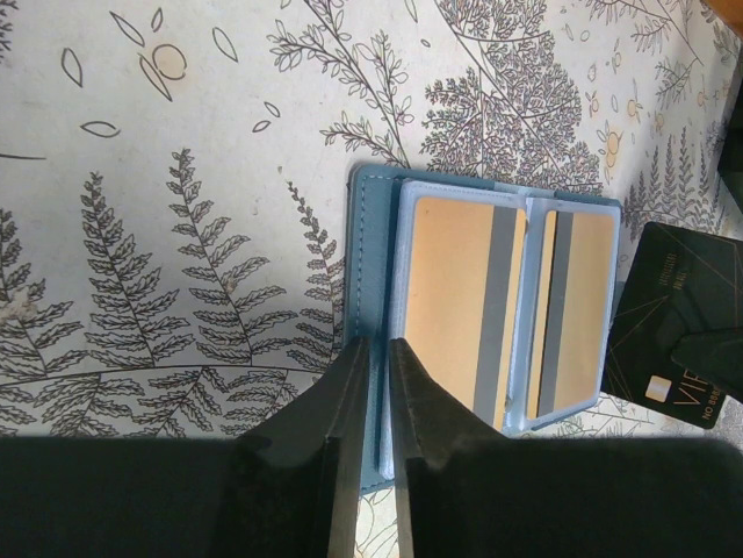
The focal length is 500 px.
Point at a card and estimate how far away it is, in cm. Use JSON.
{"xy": [700, 273], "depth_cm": 22.2}
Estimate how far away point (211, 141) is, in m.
0.118
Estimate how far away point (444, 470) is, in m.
0.042
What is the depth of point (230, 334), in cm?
12.8
